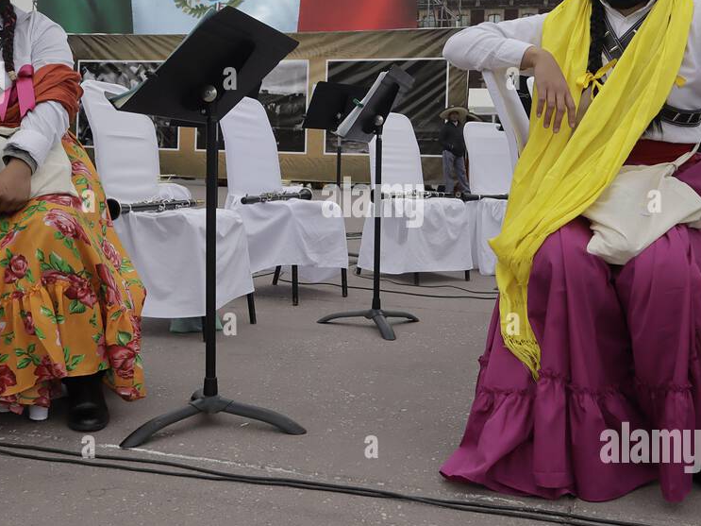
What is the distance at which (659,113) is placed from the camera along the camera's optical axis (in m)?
2.42

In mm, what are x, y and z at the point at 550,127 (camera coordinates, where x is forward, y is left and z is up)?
(2380, -624, 421)

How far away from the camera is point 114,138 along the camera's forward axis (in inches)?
165

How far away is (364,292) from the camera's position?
575 cm

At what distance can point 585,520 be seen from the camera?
2.00 meters

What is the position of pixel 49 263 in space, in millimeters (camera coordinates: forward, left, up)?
(2684, 1033, 1)

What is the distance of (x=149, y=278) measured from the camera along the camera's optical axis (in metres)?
3.96

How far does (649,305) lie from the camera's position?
2.14 m

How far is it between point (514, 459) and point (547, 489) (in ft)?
0.41

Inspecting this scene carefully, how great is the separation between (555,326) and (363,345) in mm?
1960

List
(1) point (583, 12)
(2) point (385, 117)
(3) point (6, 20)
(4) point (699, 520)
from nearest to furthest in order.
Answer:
1. (4) point (699, 520)
2. (1) point (583, 12)
3. (3) point (6, 20)
4. (2) point (385, 117)

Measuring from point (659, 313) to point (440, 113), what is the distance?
11.8 metres

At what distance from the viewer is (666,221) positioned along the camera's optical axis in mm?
2237

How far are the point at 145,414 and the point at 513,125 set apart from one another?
1699 millimetres

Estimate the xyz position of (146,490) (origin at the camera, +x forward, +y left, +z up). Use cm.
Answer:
(218, 57, -63)

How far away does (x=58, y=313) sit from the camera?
8.84ft

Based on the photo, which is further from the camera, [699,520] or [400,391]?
[400,391]

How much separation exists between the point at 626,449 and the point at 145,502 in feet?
4.45

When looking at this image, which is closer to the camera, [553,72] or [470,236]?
[553,72]

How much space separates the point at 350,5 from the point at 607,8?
1346 centimetres

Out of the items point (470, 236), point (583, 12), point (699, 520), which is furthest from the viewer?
point (470, 236)

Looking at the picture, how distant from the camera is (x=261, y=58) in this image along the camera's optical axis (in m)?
2.73

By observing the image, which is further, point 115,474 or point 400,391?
point 400,391
